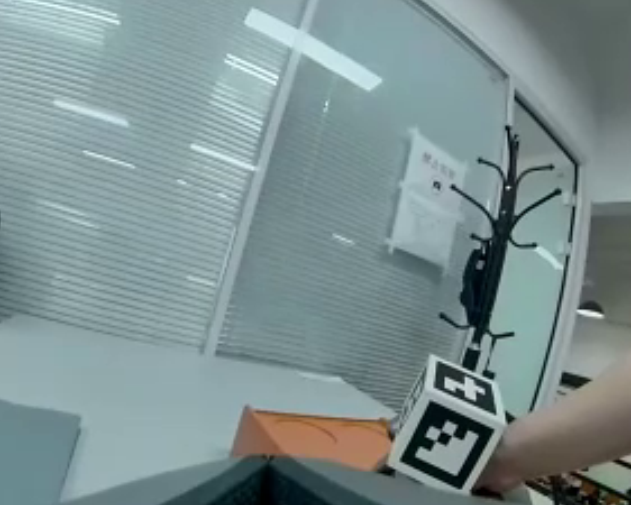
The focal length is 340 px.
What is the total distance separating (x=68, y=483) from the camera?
0.227 meters

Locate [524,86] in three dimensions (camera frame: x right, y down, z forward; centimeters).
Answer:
(118.8, -95.0, 173.7)

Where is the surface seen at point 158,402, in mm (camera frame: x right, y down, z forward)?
(-259, 250, 490)

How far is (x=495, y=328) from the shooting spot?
1.681 meters

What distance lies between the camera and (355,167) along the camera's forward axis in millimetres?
1198

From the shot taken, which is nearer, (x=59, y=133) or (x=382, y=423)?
(x=382, y=423)

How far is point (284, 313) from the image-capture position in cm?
106.6

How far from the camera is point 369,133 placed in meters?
1.229

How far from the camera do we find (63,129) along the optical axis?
0.767 meters

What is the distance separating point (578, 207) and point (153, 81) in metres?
2.522

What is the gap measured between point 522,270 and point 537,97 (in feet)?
3.351

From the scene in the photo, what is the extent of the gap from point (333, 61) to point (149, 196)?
0.804 meters

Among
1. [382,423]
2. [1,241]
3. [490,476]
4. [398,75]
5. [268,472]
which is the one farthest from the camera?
[398,75]

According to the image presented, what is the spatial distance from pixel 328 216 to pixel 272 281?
293 millimetres

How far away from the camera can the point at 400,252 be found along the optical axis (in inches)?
50.73

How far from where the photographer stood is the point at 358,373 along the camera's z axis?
3.940 ft

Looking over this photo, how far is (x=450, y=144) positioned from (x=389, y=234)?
20.92 inches

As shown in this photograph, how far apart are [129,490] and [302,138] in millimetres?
1125

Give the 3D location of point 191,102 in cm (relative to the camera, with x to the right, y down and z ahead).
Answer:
(-35.5, -45.6, 93.5)

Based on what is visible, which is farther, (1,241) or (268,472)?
(1,241)

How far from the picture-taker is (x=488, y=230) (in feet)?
5.068

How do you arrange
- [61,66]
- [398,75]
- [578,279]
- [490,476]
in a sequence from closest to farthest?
[490,476] → [61,66] → [398,75] → [578,279]

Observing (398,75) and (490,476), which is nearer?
(490,476)
